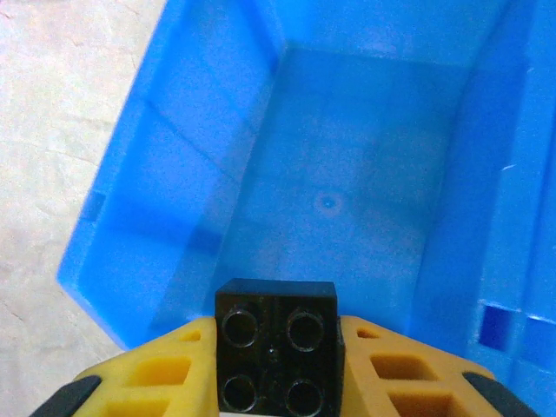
From this vantage point, how far off is the point at x=506, y=312?
=> 9.3 cm
Determine the distance from the point at x=155, y=83 to the point at x=392, y=137.
=> 14.9 cm
What distance is the point at x=155, y=83 from the camera at?
=> 14.4 cm
For the log: distance between the point at x=315, y=211 and the point at x=58, y=234?
=> 20.9 cm
Compute the depth of the point at x=60, y=212 in camera coordinates.
=> 27.9 cm
